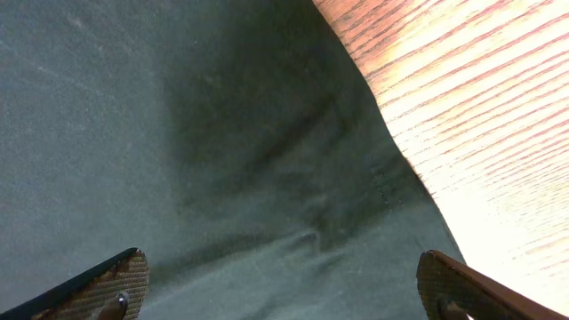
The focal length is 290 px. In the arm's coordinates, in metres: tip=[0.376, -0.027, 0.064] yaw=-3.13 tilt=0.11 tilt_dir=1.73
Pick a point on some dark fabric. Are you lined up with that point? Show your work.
Dark fabric: pixel (198, 149)
Where the gripper would land: (280, 156)
Error right in the picture: about -0.043 m
Error up in the picture: about 0.003 m
Picture right, in the arm's axes = (cos(yaw), sin(yaw)) = (cos(-3.13), sin(-3.13)) = (-1.000, -0.012)
Picture up, in the arm's axes = (-sin(yaw), cos(yaw)) = (0.012, -1.000)
Move = error right * picture right + error up * picture up = -0.043 * (-1.000, -0.012) + 0.003 * (0.012, -1.000) = (0.043, -0.002) m
Target = tip + move = (0.376, -0.027) + (0.043, -0.002) = (0.419, -0.029) m
Length of the move = sqrt(0.043^2 + (-0.002)^2) = 0.043 m
Lined up (within 0.02 m)? 0.043 >= 0.02, so no
